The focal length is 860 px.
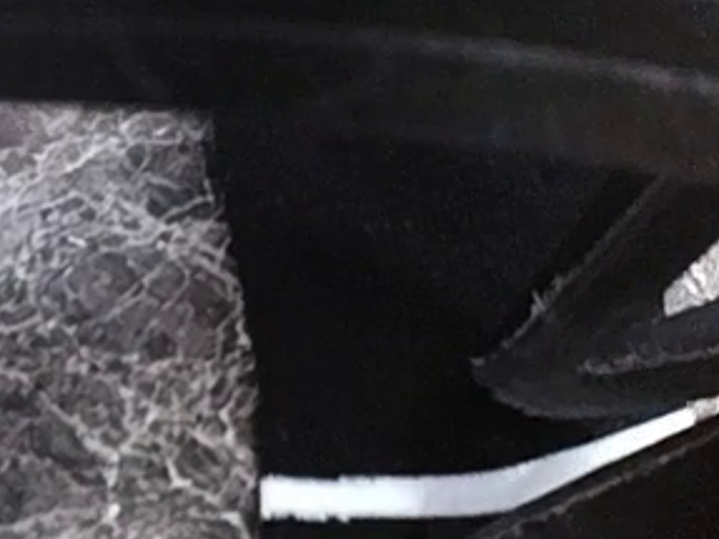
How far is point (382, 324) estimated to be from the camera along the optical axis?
0.124 m

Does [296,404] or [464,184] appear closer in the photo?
[296,404]

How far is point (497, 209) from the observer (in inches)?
5.46

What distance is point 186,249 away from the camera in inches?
4.64

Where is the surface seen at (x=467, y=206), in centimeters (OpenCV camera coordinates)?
(1.7, -1.0, 13.6)

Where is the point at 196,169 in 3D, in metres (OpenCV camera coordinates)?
(-0.023, -0.015, 0.123)

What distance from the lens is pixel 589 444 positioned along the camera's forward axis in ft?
0.430

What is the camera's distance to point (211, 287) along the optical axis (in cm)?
11.7

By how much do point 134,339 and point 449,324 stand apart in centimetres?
4.7

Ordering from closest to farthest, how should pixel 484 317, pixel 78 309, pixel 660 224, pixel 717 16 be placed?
1. pixel 717 16
2. pixel 660 224
3. pixel 78 309
4. pixel 484 317

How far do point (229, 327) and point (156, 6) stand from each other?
8.7 centimetres

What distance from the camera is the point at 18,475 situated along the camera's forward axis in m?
0.098

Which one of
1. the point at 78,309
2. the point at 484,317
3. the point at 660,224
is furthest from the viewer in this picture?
the point at 484,317

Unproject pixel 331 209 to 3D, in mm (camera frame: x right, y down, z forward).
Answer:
(-4, -9, 127)

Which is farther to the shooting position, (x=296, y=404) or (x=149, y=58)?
(x=296, y=404)

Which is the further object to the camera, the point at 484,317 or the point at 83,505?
the point at 484,317

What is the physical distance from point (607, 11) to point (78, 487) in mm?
91

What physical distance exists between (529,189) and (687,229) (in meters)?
0.062

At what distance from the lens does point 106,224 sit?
0.115 metres

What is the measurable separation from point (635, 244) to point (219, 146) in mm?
65

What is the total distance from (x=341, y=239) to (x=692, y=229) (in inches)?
2.23

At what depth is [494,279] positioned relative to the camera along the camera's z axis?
134 millimetres

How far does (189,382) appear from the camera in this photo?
0.111m
